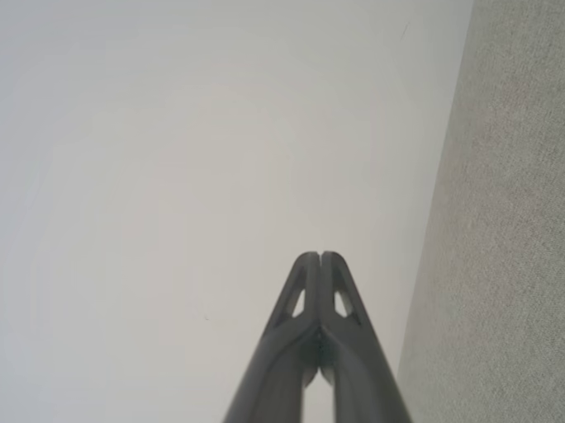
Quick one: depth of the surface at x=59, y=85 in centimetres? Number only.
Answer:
51.0
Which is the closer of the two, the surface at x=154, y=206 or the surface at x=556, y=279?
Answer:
surface at x=556, y=279
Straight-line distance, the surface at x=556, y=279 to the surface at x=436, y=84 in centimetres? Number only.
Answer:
38.1
